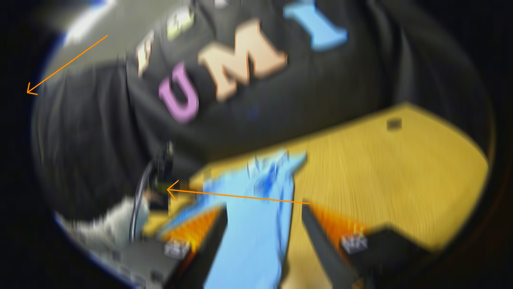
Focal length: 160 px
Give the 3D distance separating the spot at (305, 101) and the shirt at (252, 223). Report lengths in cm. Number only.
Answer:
51.3
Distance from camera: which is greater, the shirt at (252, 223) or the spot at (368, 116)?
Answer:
spot at (368, 116)
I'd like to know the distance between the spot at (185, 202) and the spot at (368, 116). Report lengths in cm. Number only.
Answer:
83.2
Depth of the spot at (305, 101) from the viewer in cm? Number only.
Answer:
56.4
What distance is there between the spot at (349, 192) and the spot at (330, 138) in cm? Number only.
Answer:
31.6
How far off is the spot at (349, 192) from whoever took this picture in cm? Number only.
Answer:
23.6
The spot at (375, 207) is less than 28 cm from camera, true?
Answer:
Yes.
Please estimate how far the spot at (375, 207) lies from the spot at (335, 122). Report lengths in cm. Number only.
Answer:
46.5
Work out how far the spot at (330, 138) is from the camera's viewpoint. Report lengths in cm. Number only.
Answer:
50.9
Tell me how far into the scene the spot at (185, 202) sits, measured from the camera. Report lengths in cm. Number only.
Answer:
52.2
